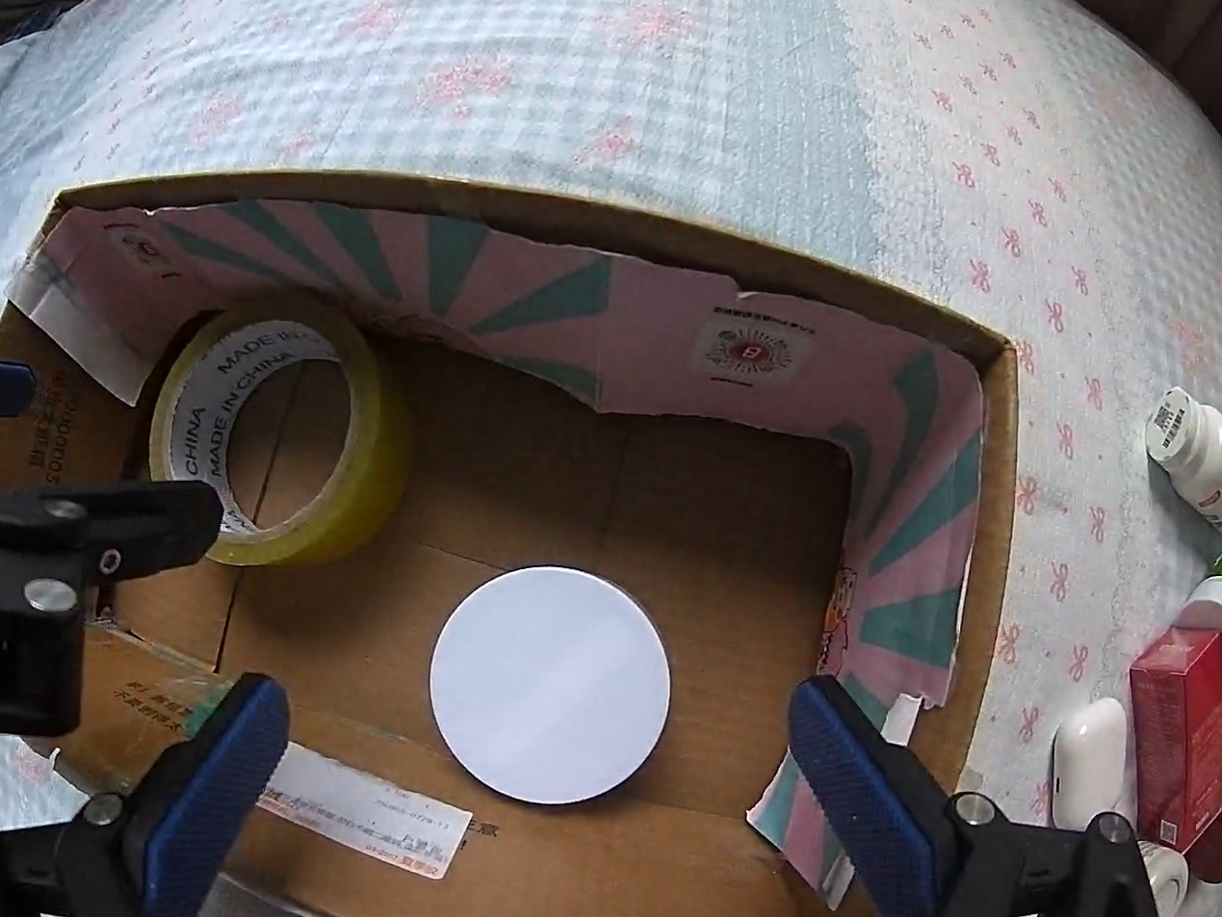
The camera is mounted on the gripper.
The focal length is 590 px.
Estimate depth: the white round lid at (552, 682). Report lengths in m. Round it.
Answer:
0.16 m
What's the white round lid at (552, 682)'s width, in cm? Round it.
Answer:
7 cm
